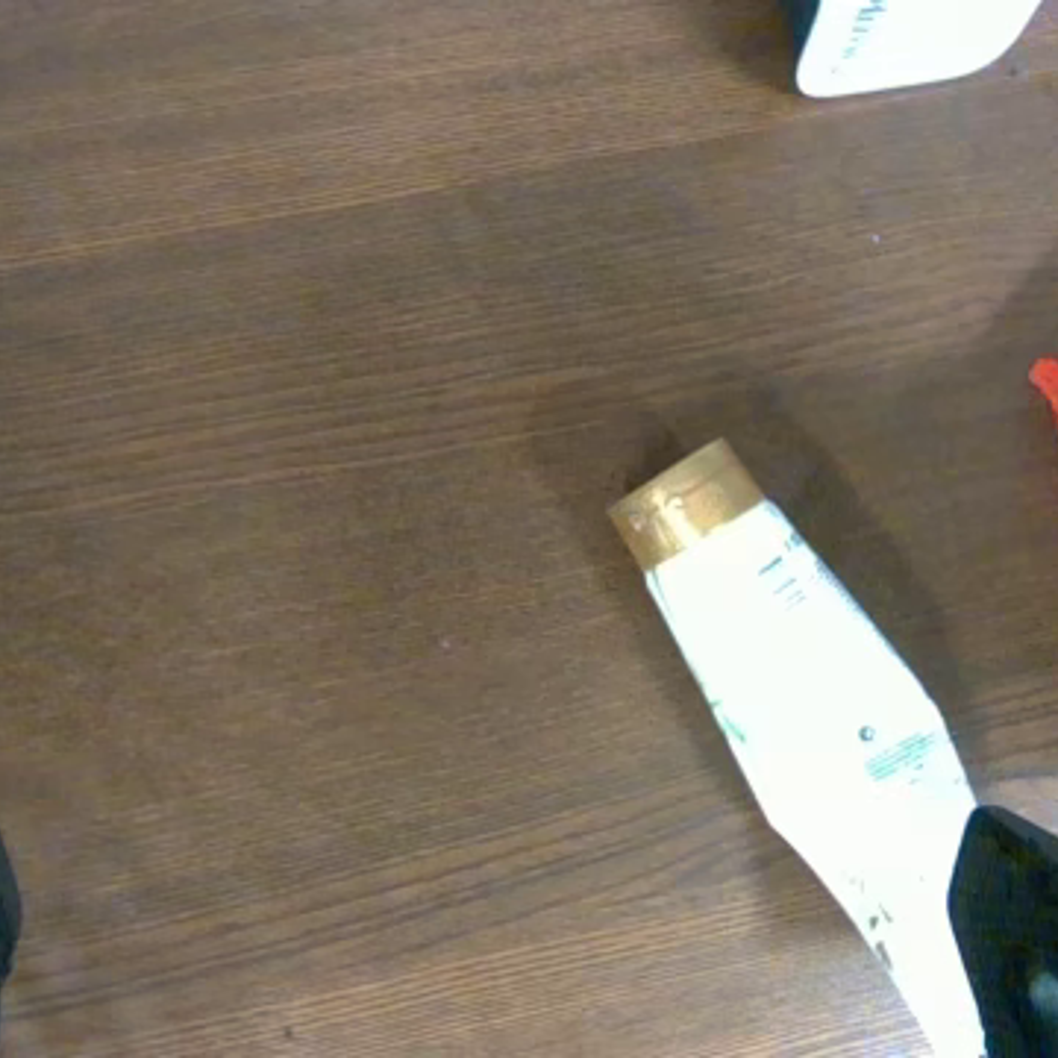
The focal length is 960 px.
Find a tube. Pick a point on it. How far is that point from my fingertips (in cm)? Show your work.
Where the fingertips would meet: at (482, 869), depth ≈ 9.5 cm
Tube: at (824, 709), depth ≈ 30.6 cm
Ahead = object depth - fingertip depth = 30.6 - 9.5 = 21.1 cm
Right of the fingertips ≈ 10.8 cm
Down from the fingertips ≈ 2.4 cm
Distance = √(ahead² + right² + down²) = √(21.1² + 10.8² + 2.4²) = 23.8 cm
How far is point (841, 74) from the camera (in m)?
0.372
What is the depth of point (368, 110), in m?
0.382
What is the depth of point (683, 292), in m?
0.372
